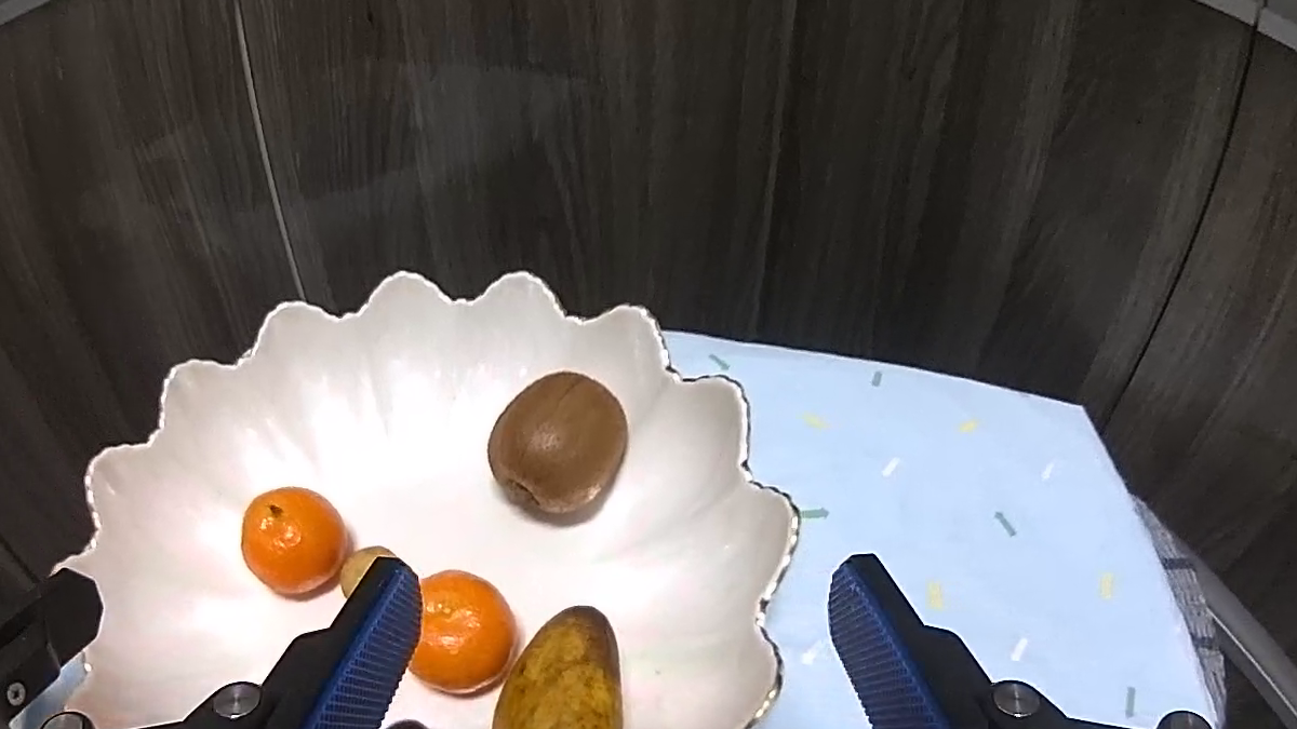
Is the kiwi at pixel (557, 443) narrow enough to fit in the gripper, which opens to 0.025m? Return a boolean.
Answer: False
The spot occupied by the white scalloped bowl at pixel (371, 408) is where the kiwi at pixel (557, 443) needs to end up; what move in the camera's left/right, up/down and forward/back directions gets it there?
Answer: Left 0.099m, up 0.012m and forward 0.050m
